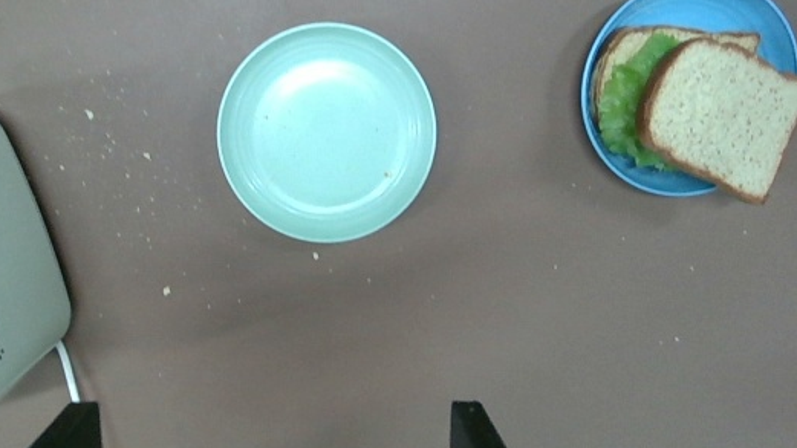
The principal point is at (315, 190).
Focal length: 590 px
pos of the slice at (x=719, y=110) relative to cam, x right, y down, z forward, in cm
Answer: (33.8, -6.6, 49.2)
